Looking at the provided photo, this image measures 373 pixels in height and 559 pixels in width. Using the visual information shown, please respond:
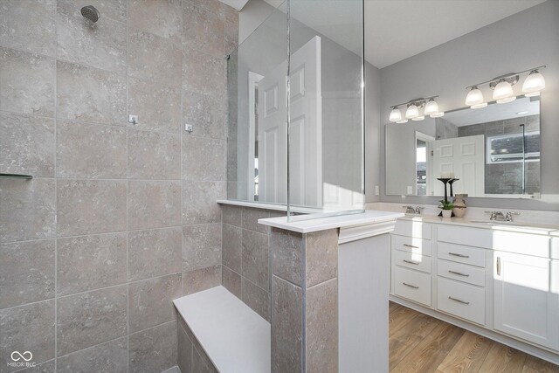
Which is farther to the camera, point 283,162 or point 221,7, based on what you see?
point 221,7

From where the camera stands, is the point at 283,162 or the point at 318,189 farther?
the point at 283,162

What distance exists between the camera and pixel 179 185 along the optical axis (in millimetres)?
1581

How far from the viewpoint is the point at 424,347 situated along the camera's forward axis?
1.73m

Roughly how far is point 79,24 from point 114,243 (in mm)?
1235

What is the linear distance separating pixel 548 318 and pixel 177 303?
2.50 meters

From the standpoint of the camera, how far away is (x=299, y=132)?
3.36 feet

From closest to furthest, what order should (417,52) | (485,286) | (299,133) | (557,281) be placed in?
(299,133), (557,281), (485,286), (417,52)

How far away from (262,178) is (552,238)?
201cm

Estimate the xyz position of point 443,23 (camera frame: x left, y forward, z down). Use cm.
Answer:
(-158, 219, -158)

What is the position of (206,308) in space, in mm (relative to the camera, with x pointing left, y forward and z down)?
(475, 1478, 796)

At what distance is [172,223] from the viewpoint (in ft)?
5.10

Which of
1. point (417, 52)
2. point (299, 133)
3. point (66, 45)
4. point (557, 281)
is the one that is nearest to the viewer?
point (299, 133)

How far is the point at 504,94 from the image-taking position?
2.02 meters

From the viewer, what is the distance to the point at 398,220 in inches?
92.7

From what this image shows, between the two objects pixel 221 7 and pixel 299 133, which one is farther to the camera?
pixel 221 7

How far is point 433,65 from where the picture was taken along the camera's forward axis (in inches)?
101

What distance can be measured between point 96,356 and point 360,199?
1.67 meters

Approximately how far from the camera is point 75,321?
1.22 meters

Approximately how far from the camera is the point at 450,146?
94.5 inches

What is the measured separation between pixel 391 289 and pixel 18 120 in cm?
314

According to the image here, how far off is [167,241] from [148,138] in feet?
2.26

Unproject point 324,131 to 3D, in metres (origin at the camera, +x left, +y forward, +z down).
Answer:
(-0.21, 1.05, -0.25)
